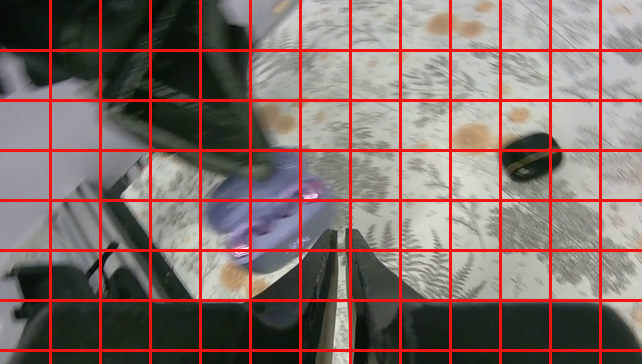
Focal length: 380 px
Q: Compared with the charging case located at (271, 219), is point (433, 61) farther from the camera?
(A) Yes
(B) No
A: (A) Yes
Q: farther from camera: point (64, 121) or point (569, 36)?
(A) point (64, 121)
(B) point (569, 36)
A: (A) point (64, 121)
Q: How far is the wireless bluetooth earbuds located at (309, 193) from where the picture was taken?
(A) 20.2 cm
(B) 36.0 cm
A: (A) 20.2 cm
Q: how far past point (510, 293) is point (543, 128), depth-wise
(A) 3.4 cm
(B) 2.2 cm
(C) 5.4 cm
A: (C) 5.4 cm
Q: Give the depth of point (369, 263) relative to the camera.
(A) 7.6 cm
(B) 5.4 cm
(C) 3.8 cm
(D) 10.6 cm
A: (D) 10.6 cm
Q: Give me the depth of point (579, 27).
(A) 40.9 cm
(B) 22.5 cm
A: (A) 40.9 cm
